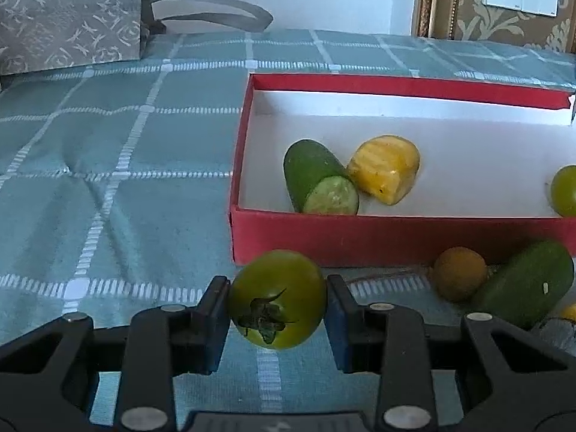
(1) If the picture were mirrored vertically, on which side of the green tomato seen at 279,295 would the yellow fruit seen at 382,168 show up, left or right?
Solution: right
(2) If the box drawn around the green tomato seen at 279,295 is expanded until it covers the yellow fruit seen at 382,168 too, which vertical edge of the box stays where it was, the right or left one?
Solution: left
